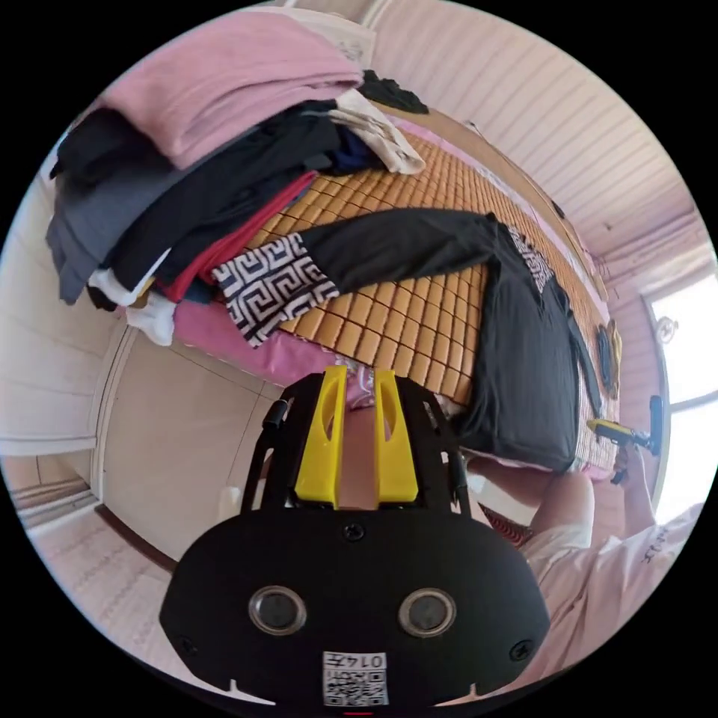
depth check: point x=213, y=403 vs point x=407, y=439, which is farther Point x=213, y=403.
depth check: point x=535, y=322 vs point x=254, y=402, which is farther Point x=254, y=402.
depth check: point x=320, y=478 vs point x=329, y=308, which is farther Point x=329, y=308.
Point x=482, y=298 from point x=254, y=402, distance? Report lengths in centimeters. 72 cm
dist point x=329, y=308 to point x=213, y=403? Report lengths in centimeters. Somewhere around 65 cm.
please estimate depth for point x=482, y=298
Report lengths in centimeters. Around 32 cm.
